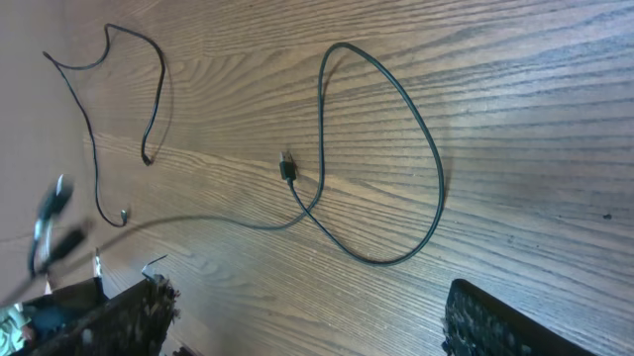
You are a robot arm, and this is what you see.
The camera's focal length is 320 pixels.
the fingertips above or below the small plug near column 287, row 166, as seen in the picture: below
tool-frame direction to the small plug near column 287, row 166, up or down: down
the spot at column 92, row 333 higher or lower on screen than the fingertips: lower
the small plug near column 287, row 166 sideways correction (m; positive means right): -0.028
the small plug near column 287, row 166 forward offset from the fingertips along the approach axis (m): 0.232
